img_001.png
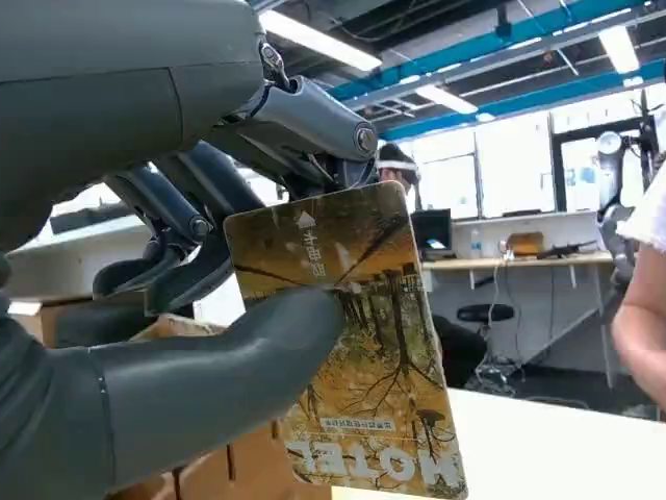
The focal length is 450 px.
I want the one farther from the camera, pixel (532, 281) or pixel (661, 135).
pixel (532, 281)

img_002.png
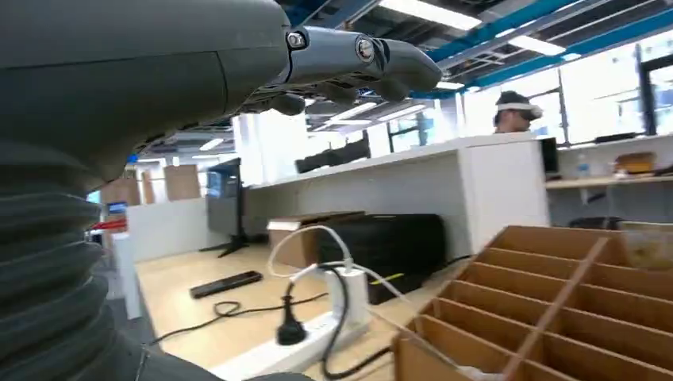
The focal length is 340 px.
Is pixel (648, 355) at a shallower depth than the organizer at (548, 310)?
Yes

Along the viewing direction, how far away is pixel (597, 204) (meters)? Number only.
2.2

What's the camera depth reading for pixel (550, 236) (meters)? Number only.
0.3

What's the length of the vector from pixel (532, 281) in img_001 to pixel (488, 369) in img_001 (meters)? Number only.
0.5

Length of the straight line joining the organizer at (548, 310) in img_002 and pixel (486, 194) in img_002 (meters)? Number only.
0.3

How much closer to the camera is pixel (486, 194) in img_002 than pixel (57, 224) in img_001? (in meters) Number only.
0.4

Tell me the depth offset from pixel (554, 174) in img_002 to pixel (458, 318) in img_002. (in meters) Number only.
-2.3

